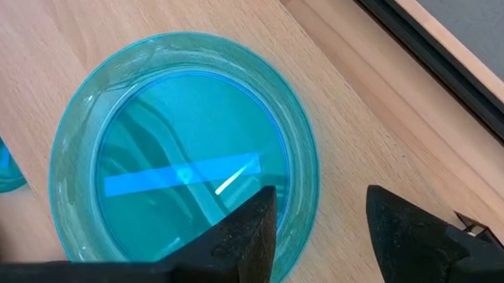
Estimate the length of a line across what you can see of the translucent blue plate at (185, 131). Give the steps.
Actual size ≈ 15.3 cm
Edges: (56, 135), (318, 173)
Size in the image = √((318 − 56)² + (173 − 135)²) = 265 px
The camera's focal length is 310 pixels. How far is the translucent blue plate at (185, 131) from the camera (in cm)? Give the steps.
Depth = focal length × actual size / size in the image = 310 × 15.3 / 265 = 17.9 cm
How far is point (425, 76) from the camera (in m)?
0.30
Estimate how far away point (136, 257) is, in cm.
18.0
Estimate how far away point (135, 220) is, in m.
0.18
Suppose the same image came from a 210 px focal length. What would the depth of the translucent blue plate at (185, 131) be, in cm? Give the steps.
Depth = focal length × actual size / size in the image = 210 × 15.3 / 265 = 12.1 cm
